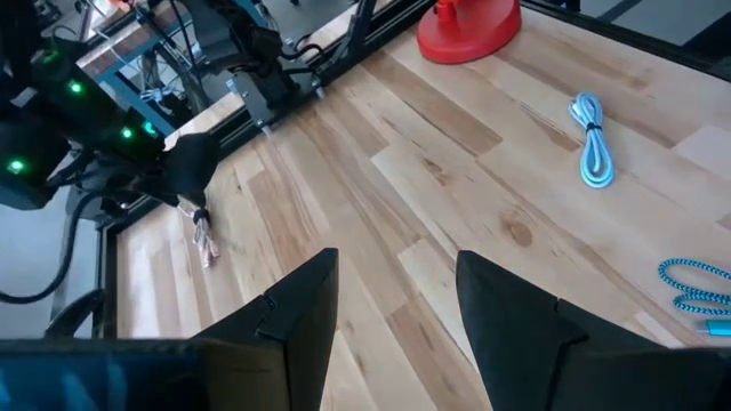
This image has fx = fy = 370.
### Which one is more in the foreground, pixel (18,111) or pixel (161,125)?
pixel (18,111)

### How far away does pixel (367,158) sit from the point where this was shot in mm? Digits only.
490

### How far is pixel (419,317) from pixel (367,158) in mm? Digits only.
228

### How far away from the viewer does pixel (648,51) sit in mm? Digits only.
414

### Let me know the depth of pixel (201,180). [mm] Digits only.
386

